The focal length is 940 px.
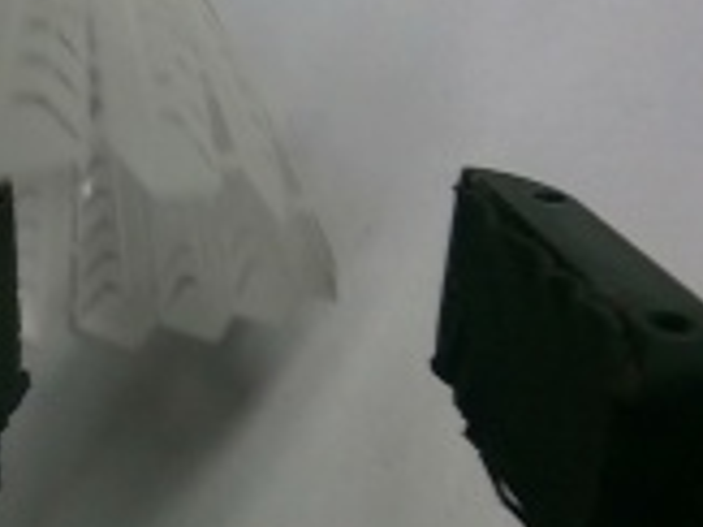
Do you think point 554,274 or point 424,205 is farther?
point 424,205

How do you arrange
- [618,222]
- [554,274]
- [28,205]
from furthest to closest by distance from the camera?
[618,222] → [28,205] → [554,274]

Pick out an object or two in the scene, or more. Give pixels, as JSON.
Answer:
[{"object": "shuttlecock", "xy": [66, 79]}]

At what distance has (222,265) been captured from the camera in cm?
12.9

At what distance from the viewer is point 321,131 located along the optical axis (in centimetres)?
13.3

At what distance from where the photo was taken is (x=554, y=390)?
84 millimetres

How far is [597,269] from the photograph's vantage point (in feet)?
0.27

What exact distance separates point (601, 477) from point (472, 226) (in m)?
0.03

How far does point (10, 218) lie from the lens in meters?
0.09

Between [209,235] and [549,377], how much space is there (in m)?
0.06

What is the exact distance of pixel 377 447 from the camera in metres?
0.14

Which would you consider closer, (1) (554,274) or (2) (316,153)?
(1) (554,274)

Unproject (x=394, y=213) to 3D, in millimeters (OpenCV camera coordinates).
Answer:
(5, -7, 137)

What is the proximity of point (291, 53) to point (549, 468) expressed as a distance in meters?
0.07

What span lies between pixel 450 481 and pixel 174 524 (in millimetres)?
40

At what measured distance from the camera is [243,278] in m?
0.13

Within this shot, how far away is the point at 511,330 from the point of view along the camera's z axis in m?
0.09

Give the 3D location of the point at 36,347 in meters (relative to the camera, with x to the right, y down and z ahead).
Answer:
(-0.042, 0.012, 0.121)
